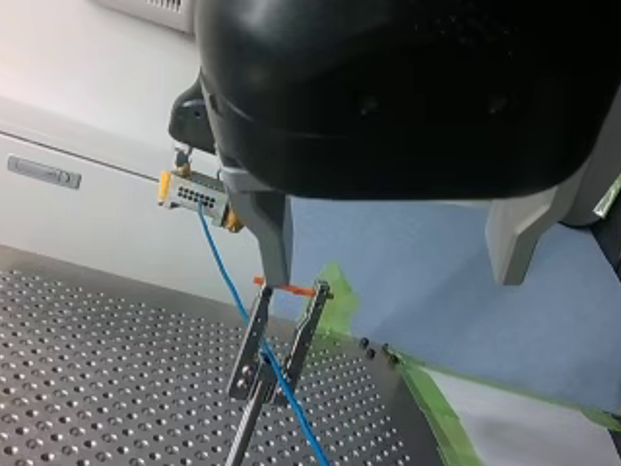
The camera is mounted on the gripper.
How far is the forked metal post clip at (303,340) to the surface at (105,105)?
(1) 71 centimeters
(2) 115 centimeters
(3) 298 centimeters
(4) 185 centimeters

(2)

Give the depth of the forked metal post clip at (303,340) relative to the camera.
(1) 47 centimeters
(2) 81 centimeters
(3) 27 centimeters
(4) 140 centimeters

(3)

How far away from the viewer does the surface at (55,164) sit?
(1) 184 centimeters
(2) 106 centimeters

(2)

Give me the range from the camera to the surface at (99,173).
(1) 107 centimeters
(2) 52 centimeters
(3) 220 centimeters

(1)

